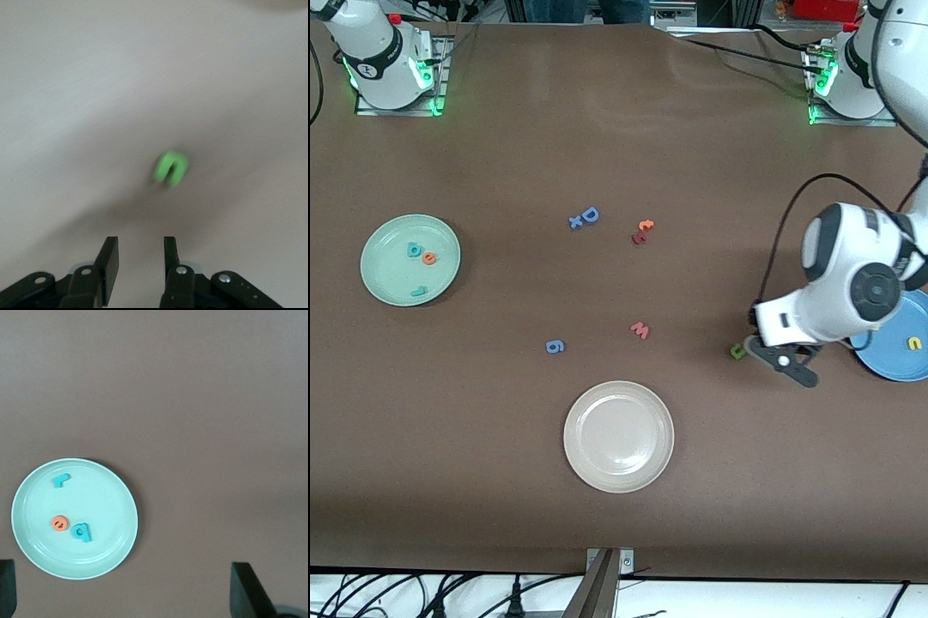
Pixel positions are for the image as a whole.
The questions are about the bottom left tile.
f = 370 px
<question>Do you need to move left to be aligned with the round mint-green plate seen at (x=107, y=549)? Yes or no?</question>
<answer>Yes.</answer>
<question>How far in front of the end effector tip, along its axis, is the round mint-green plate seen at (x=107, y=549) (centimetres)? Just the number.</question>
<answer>40.9</answer>
